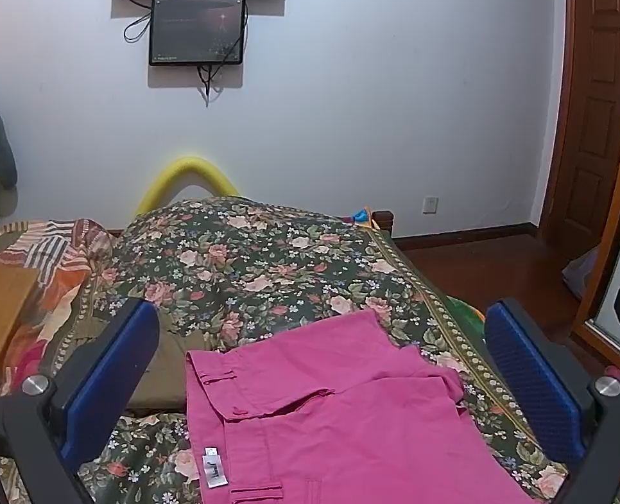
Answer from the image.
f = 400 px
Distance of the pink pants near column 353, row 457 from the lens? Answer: About 0.36 metres
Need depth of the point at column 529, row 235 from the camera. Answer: About 2.40 metres
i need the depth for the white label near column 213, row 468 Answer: About 0.35 metres
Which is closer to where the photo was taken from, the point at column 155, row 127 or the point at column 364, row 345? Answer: The point at column 364, row 345
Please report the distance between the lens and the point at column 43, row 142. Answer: About 1.45 metres
